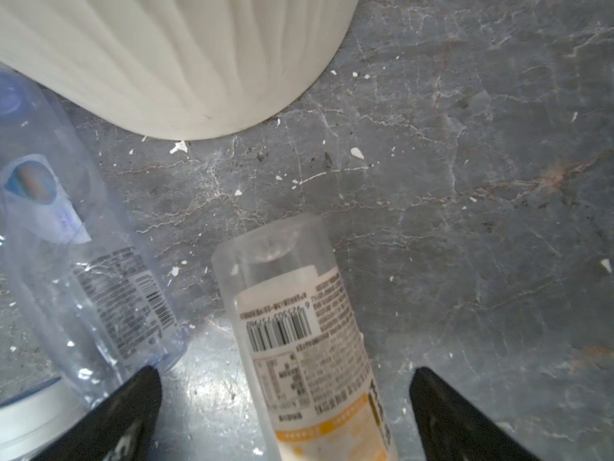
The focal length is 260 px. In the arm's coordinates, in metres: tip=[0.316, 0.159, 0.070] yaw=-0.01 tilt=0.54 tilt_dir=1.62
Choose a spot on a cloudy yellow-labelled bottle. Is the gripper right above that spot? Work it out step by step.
Cloudy yellow-labelled bottle: pixel (306, 331)
Spot straight below the gripper: (284, 371)
Offset right in the image ≈ 0.009 m
Offset up in the image ≈ 0.014 m
Image right, in the arm's axes = (cos(yaw), sin(yaw)) = (cos(-0.01), sin(-0.01)) = (1.000, -0.010)
Image up, in the arm's axes = (-sin(yaw), cos(yaw)) = (0.010, 1.000)
Move = offset right * image right + offset up * image up = 0.009 * (1.000, -0.010) + 0.014 * (0.010, 1.000) = (0.009, 0.014) m
New position = tip + move = (0.316, 0.159) + (0.009, 0.014) = (0.325, 0.173) m
Distance to move = sqrt(0.009^2 + 0.014^2) = 0.017 m
Lined up (within 0.02 m)? 0.017 < 0.02, so yes
